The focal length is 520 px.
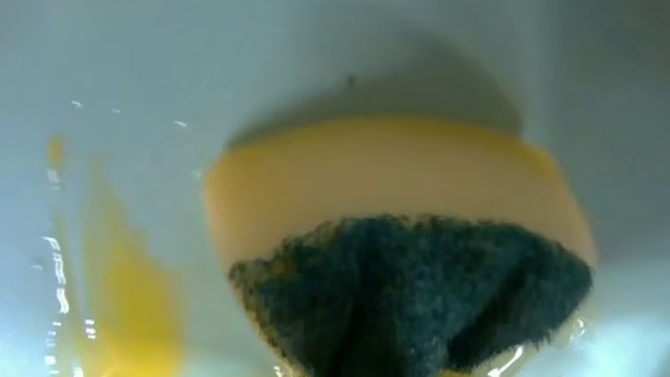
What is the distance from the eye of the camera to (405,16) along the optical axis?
81 mm

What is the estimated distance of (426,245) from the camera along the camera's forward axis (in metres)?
0.08

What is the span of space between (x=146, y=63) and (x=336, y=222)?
3.7 centimetres

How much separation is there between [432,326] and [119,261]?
2.13 inches

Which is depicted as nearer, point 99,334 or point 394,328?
point 394,328

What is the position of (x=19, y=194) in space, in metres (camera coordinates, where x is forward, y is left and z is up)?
(0.083, 0.048, -0.001)

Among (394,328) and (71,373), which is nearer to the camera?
(394,328)

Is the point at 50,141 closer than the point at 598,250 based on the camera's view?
Yes

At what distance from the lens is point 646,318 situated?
0.369 ft

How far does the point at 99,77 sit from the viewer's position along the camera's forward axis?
7.9cm

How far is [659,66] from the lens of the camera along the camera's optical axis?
0.09 meters

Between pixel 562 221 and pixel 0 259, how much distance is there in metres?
0.10

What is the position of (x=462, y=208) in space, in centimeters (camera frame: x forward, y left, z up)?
(8.4, -2.1, -0.3)

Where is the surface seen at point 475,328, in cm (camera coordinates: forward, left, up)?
(8.0, -2.2, -2.2)

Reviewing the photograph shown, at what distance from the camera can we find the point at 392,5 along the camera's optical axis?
0.264 feet

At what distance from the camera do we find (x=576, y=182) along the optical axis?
0.323 feet

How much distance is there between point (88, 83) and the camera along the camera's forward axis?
79 millimetres

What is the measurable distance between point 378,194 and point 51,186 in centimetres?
5.1

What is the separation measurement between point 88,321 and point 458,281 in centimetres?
6.4

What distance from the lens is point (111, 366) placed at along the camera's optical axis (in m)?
0.10
